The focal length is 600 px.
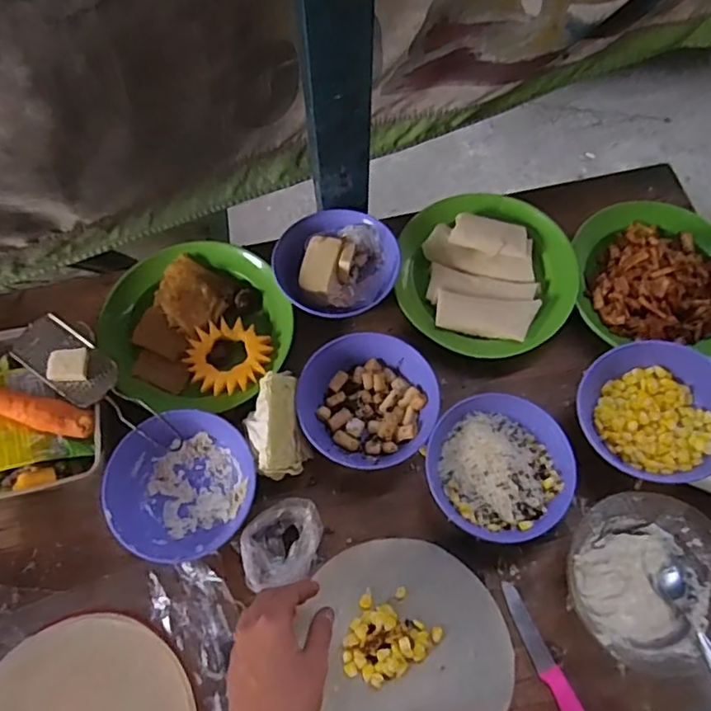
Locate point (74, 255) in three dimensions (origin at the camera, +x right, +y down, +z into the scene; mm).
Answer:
(-488, -174, 1049)

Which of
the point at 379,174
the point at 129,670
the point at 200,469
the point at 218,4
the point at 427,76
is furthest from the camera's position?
the point at 379,174

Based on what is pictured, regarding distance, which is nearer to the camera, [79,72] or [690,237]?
[79,72]

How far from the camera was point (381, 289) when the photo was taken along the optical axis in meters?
0.719

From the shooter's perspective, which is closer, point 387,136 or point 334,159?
point 334,159

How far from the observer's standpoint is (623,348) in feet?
2.187

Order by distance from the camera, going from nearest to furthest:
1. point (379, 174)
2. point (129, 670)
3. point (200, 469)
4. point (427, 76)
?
1. point (129, 670)
2. point (200, 469)
3. point (427, 76)
4. point (379, 174)

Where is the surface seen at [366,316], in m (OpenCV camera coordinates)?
(0.014, -0.048, 0.736)

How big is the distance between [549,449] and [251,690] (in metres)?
0.380

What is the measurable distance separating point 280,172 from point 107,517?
0.698 m

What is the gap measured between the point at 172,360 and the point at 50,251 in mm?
468

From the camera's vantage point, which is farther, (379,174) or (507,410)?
(379,174)

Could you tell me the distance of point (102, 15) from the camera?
63.8cm

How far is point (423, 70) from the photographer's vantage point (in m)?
1.030

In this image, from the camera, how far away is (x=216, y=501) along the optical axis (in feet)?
2.103

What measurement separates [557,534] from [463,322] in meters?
0.254

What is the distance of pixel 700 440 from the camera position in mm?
621

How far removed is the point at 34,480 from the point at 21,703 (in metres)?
0.199

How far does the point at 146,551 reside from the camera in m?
0.595

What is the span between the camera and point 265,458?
61.0cm

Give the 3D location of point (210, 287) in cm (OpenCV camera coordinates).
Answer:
(-17.3, -8.1, 72.2)

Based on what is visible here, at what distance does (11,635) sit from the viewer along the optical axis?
59.6 centimetres

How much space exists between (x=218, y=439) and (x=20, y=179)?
43.9 centimetres
